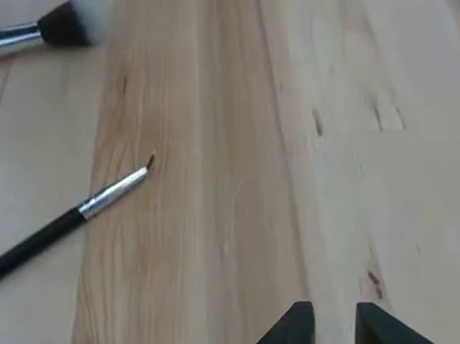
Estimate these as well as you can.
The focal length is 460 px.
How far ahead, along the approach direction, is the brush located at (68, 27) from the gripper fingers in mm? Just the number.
138
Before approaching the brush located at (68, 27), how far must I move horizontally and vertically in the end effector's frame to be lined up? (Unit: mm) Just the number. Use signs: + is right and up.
[-114, 75]
